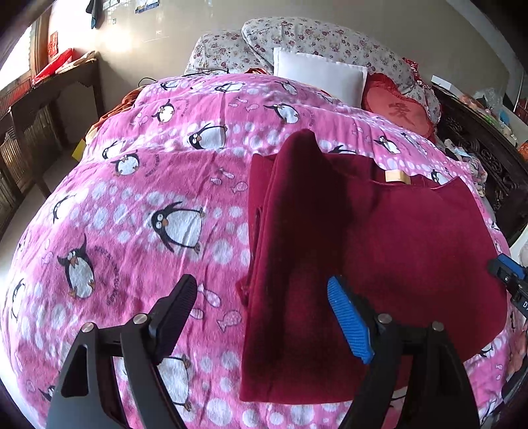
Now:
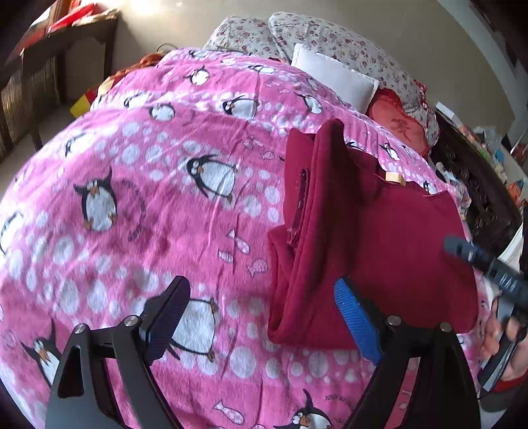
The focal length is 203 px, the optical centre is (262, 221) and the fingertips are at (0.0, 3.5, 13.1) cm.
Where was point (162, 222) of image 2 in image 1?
[134, 284]
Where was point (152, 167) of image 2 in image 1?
[120, 229]
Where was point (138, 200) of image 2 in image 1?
[110, 264]
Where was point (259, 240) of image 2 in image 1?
[231, 290]
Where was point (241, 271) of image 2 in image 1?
[211, 327]
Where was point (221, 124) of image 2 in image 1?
[186, 163]
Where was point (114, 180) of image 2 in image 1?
[88, 248]
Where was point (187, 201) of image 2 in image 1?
[154, 259]
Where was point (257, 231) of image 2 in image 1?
[228, 279]
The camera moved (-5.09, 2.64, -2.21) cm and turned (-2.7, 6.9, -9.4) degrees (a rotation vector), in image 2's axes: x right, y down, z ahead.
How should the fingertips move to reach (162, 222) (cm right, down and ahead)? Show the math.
Match in image 1: (134, 284)
Lens distortion: too large to triangulate
Depth by eye ≈ 15.1 cm
Right of the camera ≈ -8.1 cm
Down from the camera ≈ 0.1 cm
Offset = (right, down, depth) - fingertips = (-8.1, 0.1, 15.1) - (0.0, 3.5, 13.1) = (-8.1, -3.4, 2.0) cm
Is that point where the fingertips would close? no
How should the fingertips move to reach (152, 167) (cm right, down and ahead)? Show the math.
Match in image 1: (120, 229)
Lens distortion: too large to triangulate
Depth by eye ≈ 16.5 cm
Right of the camera ≈ -10.2 cm
Down from the camera ≈ -5.0 cm
Offset = (right, down, depth) - fingertips = (-10.2, -5.0, 16.5) - (0.0, 3.5, 13.1) = (-10.2, -8.5, 3.4) cm
Is that point where the fingertips would close? no
